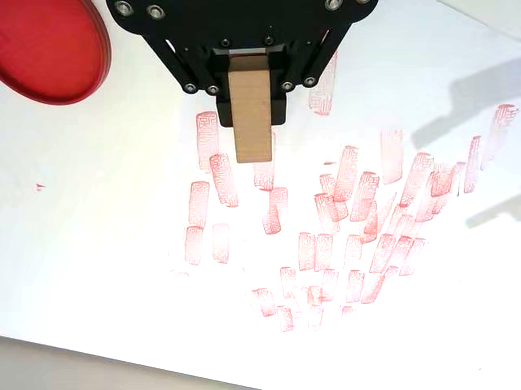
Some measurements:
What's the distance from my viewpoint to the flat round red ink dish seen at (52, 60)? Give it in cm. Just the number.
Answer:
14.8
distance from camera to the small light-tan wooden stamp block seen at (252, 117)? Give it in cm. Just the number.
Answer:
15.3
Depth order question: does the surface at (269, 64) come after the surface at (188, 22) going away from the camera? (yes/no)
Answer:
yes
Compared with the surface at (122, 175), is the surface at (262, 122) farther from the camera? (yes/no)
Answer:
no
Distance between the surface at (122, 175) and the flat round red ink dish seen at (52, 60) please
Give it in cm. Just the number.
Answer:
6.6
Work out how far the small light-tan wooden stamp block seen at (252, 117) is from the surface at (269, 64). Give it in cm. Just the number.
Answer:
2.5
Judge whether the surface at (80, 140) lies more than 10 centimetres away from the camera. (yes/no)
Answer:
yes
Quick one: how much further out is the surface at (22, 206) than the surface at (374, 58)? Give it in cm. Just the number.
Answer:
3.4
